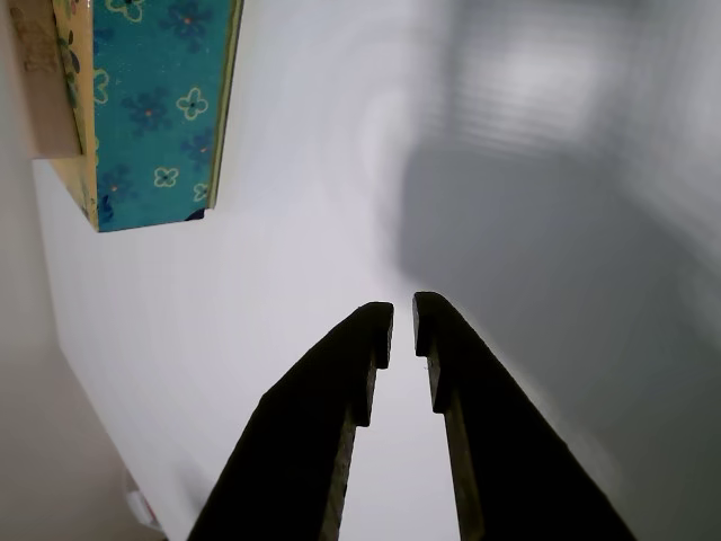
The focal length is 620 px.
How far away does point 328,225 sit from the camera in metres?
0.20

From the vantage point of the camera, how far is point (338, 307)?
0.663 feet

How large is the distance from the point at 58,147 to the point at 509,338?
160 mm

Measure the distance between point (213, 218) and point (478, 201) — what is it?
137 millimetres

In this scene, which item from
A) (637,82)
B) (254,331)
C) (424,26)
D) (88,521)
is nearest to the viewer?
(637,82)

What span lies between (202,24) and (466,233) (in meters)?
0.11

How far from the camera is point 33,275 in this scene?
1.843ft

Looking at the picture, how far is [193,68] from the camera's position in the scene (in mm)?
191

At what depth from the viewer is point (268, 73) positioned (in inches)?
7.86

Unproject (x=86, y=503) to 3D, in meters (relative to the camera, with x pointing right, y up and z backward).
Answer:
(-0.437, -0.324, -0.677)

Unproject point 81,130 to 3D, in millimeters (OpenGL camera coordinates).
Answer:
(-110, 46, -178)

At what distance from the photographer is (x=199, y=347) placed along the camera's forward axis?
28.1 cm

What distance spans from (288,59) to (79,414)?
2.092 feet

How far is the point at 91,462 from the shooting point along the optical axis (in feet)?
2.21

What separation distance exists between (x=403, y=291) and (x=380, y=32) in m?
0.07

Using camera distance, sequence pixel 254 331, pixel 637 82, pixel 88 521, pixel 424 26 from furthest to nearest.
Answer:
pixel 88 521, pixel 254 331, pixel 424 26, pixel 637 82

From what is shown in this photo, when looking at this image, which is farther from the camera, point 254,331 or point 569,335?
point 254,331

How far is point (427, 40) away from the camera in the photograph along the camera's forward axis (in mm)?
150

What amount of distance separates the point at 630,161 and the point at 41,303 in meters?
0.65

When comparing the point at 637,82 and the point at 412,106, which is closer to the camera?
the point at 637,82

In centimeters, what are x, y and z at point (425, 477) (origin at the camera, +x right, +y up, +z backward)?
(0.6, -6.7, -18.6)

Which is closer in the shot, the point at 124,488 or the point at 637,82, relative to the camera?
the point at 637,82

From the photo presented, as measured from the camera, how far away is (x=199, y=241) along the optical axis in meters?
0.26
